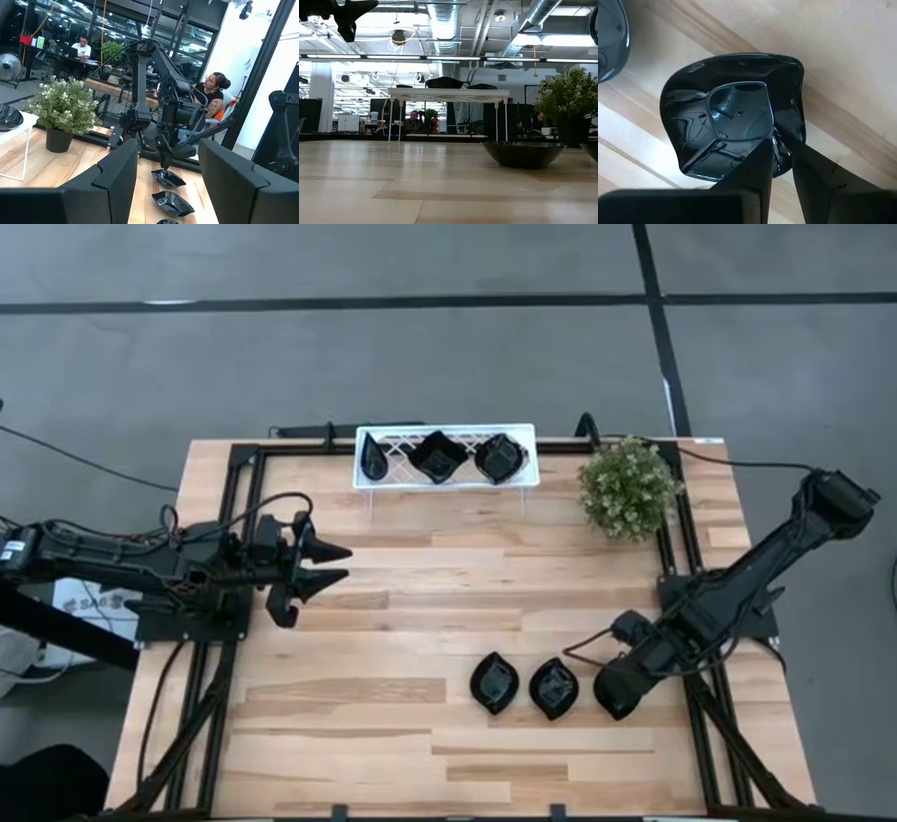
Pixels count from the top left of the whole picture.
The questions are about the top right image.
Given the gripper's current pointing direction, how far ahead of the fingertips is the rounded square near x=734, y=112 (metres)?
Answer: 0.011 metres
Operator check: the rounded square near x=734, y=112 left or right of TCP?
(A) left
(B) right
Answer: (A) left
